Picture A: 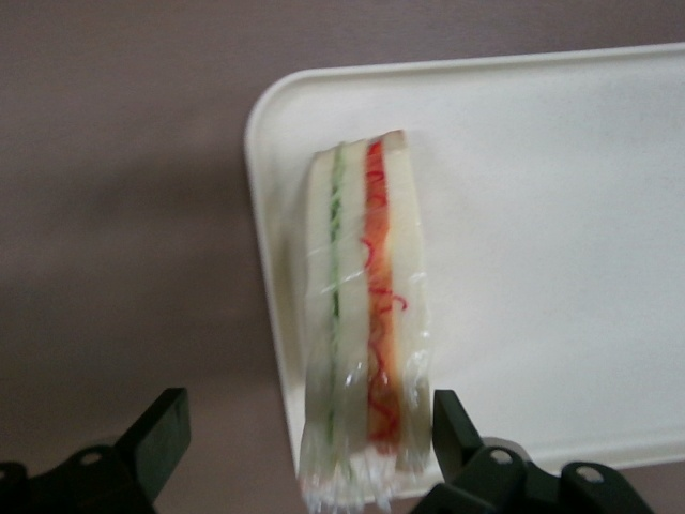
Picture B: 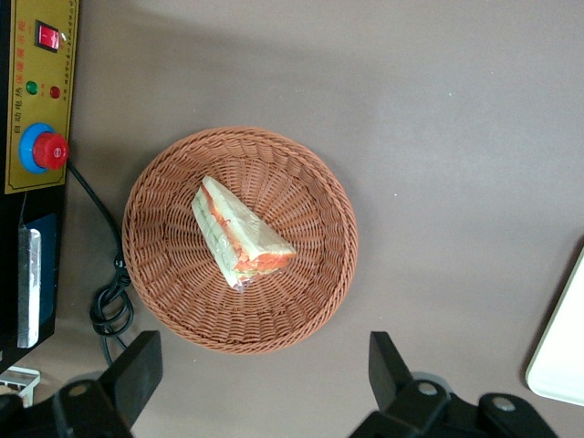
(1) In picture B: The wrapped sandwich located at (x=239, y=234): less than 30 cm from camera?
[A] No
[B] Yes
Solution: A
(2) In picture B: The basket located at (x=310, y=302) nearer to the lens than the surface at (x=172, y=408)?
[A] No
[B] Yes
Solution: B
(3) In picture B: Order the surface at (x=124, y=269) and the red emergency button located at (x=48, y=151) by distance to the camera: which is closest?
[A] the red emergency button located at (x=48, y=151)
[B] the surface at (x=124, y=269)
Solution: A
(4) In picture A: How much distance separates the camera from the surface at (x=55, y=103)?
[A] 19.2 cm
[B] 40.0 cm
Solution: A
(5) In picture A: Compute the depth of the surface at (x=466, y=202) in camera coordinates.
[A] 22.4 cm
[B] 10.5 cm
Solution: A
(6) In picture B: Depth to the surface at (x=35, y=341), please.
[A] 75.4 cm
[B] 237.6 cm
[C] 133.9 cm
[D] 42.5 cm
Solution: D
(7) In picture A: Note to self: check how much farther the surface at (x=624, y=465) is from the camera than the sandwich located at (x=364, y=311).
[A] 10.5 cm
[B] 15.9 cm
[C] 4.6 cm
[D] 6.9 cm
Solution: B
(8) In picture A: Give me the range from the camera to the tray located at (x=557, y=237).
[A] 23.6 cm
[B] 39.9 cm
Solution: A
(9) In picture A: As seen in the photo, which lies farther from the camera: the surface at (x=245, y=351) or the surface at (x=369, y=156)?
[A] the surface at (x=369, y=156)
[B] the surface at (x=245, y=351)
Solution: B
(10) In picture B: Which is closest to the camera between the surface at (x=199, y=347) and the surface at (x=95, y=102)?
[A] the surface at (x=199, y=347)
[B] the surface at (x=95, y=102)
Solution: B
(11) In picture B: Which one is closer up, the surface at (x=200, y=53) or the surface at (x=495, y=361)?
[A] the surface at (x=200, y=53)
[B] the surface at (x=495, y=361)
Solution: A
